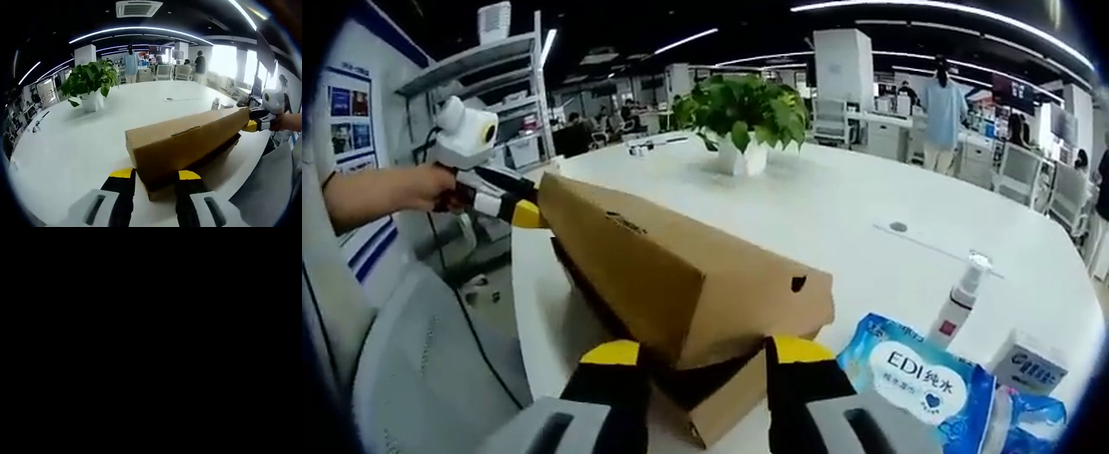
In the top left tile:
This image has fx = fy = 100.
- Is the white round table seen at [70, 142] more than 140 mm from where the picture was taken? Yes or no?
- Yes
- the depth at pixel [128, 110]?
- About 514 mm
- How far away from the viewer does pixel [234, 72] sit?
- About 2912 mm
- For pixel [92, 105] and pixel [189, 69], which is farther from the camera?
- Pixel [189, 69]
